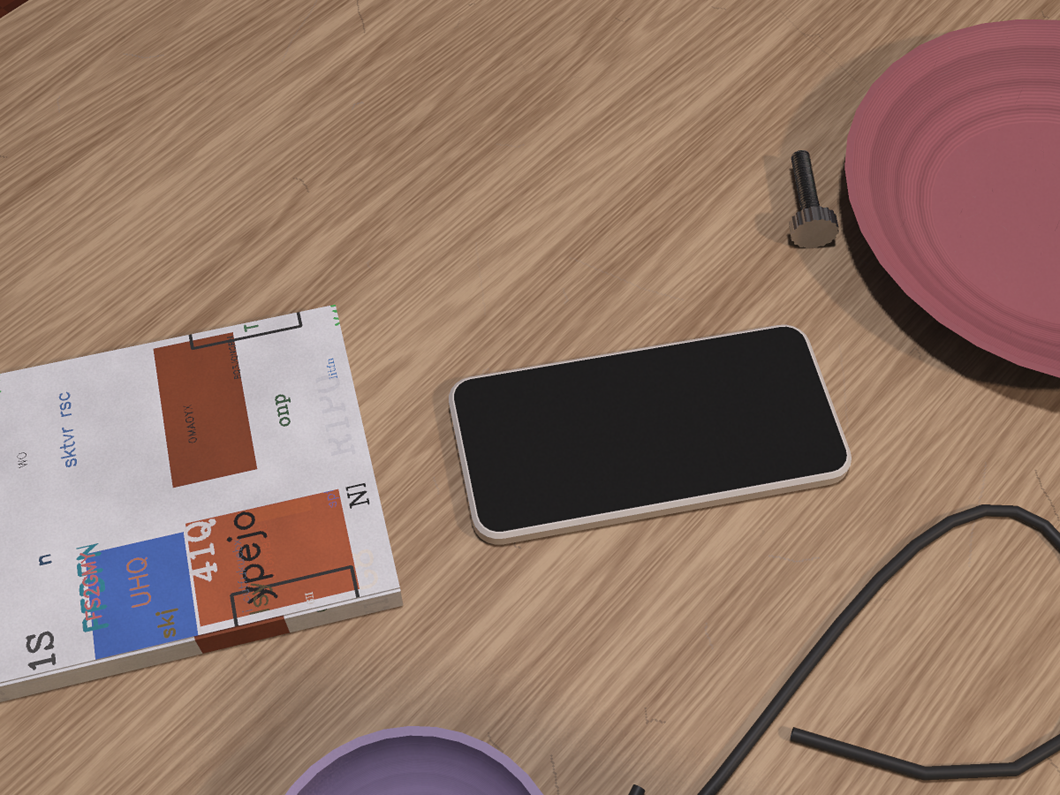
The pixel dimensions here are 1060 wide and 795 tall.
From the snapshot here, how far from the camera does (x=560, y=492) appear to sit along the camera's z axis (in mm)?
477

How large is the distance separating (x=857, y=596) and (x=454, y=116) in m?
0.268

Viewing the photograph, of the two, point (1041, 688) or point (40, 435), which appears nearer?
point (1041, 688)

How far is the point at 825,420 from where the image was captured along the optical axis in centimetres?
49.3

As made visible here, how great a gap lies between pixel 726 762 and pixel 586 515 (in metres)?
0.097

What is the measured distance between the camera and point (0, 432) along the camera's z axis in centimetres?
48.1

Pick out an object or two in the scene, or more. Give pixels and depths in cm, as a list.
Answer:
- phone (645, 433): 49.0 cm

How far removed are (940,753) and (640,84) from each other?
309 mm

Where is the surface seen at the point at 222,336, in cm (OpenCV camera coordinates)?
(-11.6, -2.3, 50.3)

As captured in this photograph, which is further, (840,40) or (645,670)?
(840,40)

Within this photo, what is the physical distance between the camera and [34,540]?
45.9 centimetres

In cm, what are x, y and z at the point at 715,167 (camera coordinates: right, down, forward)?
(7.9, -9.8, 56.6)

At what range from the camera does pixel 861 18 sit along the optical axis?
2.006 ft

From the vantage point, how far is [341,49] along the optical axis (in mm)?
598

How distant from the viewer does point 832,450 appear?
487 millimetres

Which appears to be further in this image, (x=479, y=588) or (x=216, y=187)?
(x=216, y=187)

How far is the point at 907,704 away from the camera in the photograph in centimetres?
44.7
